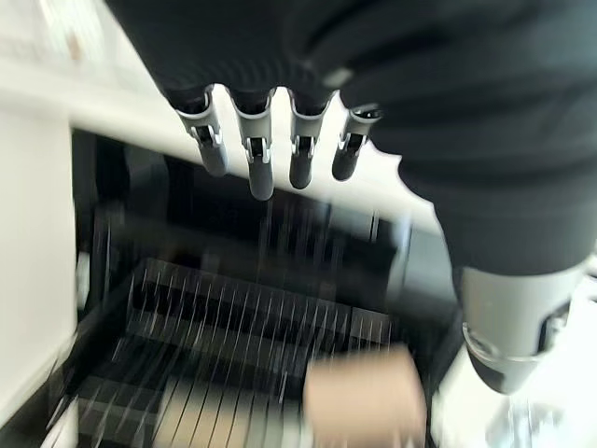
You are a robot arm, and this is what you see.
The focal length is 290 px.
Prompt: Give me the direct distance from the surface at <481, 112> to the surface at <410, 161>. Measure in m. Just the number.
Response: 0.020

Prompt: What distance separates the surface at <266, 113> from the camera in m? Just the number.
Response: 0.126

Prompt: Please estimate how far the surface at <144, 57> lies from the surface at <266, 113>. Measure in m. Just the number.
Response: 0.063

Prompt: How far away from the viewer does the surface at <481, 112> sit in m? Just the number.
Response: 0.053

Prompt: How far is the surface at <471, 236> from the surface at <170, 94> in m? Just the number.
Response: 0.099

